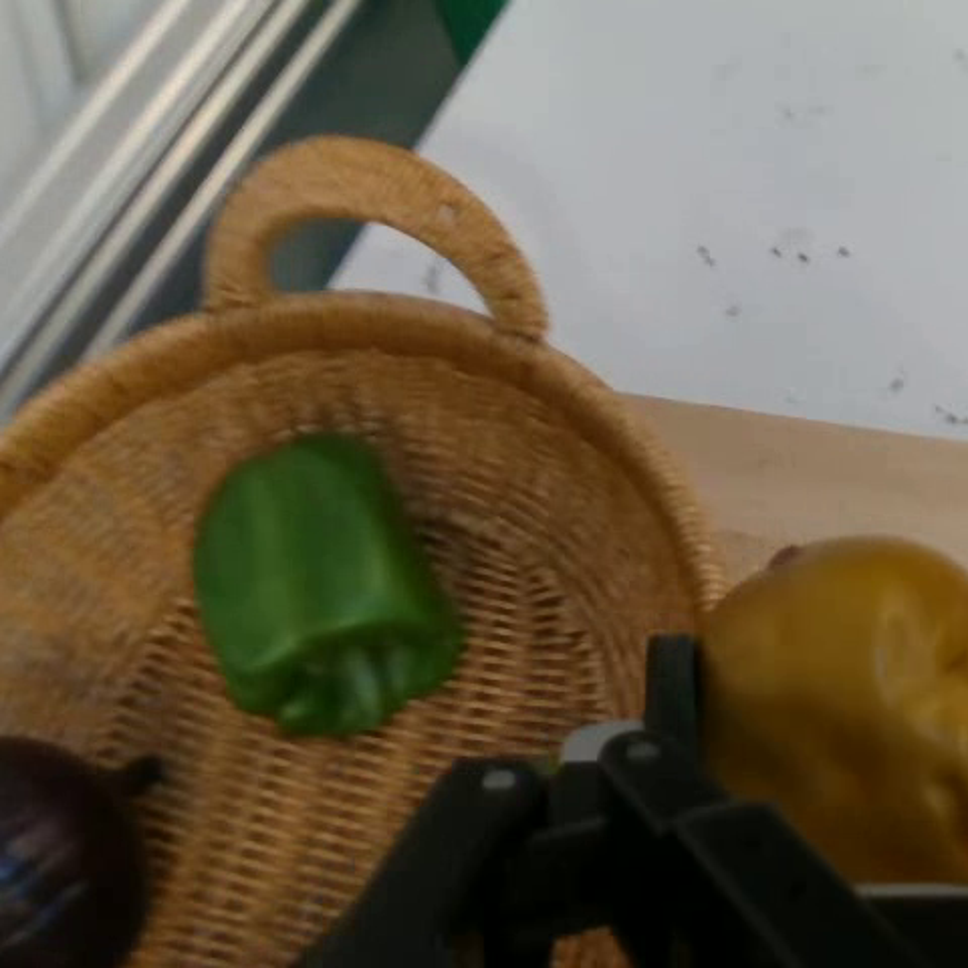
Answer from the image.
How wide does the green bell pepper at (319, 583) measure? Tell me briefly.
For the green bell pepper at (319, 583), the width is 64 millimeters.
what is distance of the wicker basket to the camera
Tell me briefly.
Looking through the camera, the wicker basket is about 386 millimeters away.
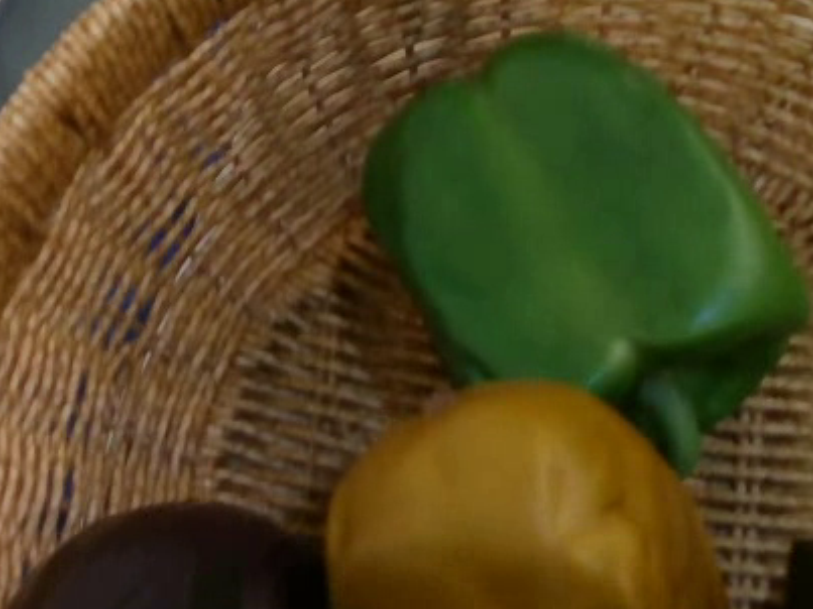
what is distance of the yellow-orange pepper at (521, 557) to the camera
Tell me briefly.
Looking through the camera, the yellow-orange pepper at (521, 557) is about 176 millimeters away.
